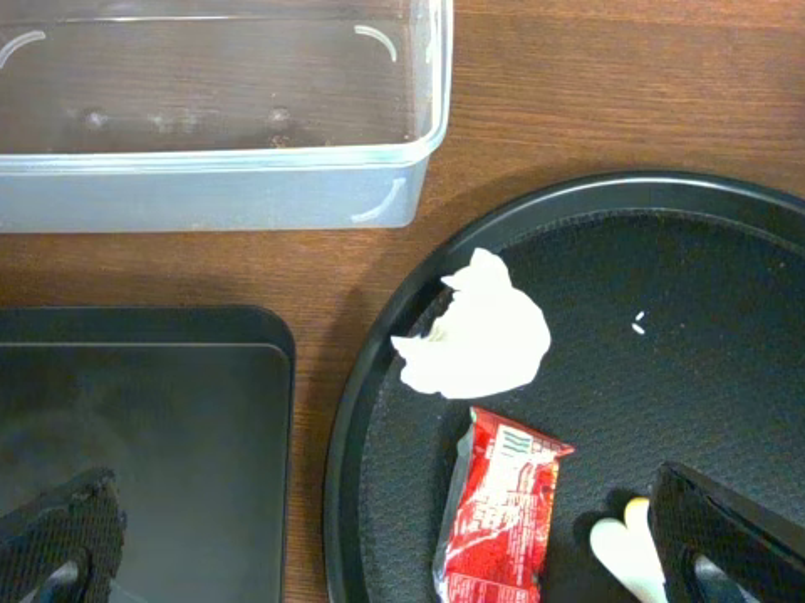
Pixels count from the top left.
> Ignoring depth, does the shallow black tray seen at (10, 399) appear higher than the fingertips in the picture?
Yes.
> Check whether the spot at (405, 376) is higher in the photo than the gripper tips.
Yes.
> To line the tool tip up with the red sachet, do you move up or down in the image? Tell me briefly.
Down, as the camera sees it.
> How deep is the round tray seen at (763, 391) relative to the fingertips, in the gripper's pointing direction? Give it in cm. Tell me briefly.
17 centimeters ahead.
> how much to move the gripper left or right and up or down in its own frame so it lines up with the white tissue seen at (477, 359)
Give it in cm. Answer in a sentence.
To center the white tissue seen at (477, 359) on the tool axis, the gripper moves 4 centimeters right and 6 centimeters down.
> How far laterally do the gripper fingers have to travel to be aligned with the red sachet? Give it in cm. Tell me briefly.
5 centimeters right, roughly.
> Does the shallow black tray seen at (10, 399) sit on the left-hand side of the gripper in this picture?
Yes
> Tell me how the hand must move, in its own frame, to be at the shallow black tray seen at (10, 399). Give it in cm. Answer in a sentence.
Move 21 centimeters left, 10 centimeters down and 17 centimeters forward.
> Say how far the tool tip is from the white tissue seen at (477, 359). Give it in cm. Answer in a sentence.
I'd put it at 17 centimeters.
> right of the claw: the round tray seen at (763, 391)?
Yes
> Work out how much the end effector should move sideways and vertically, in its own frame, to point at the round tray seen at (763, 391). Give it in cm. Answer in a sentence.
The in-plane displacement from the gripper axis to the round tray seen at (763, 391) amounts to 20 centimeters right and 10 centimeters down.
